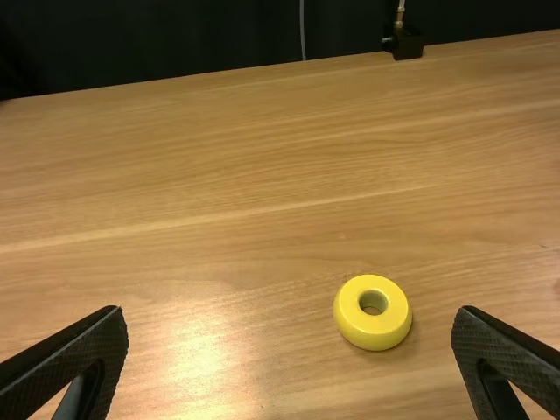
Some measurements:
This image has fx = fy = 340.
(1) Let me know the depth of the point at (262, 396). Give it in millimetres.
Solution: 195 millimetres
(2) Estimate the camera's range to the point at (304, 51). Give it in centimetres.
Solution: 58.2 centimetres
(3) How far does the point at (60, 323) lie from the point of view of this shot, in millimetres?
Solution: 241 millimetres
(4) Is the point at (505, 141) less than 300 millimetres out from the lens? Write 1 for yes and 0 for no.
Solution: 0
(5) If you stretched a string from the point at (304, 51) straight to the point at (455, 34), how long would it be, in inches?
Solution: 10.8 inches
